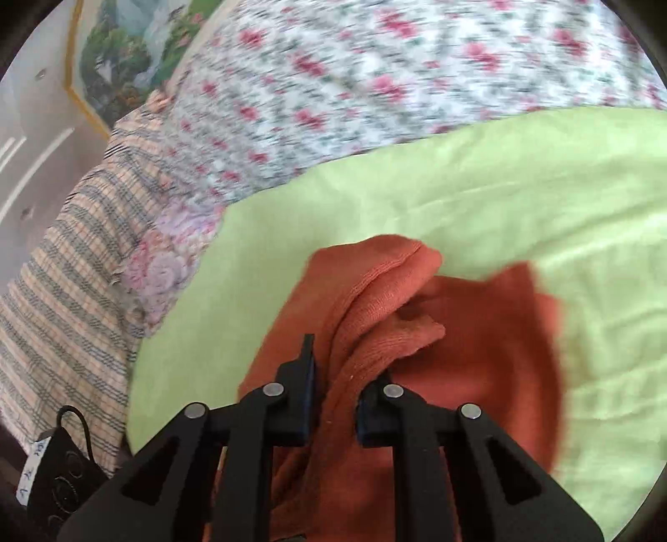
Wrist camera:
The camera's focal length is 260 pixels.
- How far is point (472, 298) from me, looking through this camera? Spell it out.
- Seventeen centimetres
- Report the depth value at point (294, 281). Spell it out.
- Thirty-seven centimetres
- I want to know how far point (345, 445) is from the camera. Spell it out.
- Eight centimetres
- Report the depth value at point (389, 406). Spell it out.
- Seven centimetres
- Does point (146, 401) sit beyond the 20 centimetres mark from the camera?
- Yes
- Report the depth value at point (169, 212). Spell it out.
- Sixty-six centimetres
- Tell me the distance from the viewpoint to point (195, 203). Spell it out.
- Seventy centimetres
